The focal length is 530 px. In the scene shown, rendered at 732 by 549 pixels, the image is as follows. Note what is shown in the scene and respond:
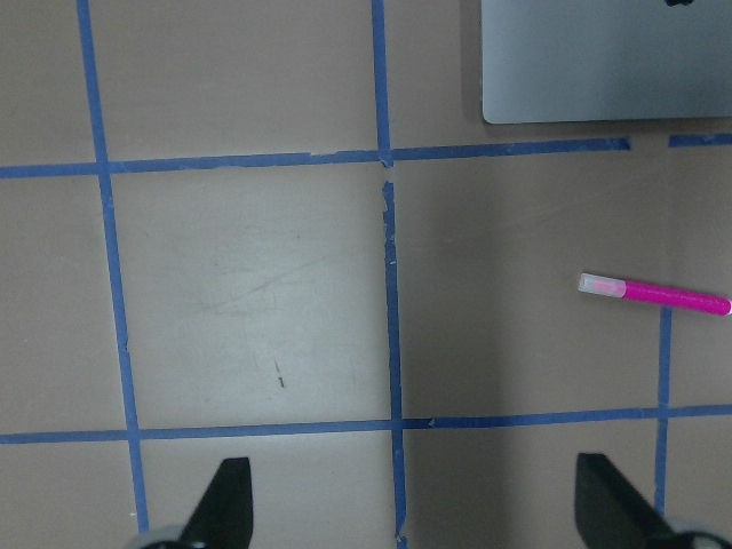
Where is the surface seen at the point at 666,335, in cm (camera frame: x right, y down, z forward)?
(26.5, 5.3, 47.2)

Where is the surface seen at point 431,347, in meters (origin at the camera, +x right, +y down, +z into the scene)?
(0.056, 0.063, 0.474)

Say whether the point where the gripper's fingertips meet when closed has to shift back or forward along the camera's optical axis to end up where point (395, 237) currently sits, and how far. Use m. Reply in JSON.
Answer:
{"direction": "forward", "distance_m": 0.298}

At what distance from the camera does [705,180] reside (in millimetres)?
451

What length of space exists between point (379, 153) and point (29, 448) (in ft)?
1.38

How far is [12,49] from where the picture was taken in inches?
17.15

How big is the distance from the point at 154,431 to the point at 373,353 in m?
0.21

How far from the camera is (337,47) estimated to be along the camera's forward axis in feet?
1.43

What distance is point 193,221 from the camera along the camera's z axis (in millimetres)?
457

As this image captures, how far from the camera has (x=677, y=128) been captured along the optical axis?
44.4cm

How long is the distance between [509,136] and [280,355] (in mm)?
274

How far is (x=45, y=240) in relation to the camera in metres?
0.46

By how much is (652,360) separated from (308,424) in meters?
0.32

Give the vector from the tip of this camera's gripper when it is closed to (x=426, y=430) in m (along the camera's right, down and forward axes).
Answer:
(0.040, 0.083, 0.325)

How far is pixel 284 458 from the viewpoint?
48.9cm

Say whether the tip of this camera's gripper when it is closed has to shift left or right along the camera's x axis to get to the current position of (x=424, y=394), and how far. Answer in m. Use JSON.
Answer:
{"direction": "right", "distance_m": 0.038}

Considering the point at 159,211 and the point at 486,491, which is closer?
the point at 159,211

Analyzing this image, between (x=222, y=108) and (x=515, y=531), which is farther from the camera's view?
(x=515, y=531)

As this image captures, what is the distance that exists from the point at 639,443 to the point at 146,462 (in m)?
0.46

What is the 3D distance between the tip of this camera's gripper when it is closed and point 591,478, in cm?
5.2

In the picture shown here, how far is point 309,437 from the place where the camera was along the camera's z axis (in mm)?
486

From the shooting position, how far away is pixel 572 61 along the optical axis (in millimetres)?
428

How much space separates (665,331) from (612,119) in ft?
0.63

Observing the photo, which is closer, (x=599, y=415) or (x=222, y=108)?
(x=222, y=108)

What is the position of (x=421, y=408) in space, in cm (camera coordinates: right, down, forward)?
(4.8, 12.0, 48.2)
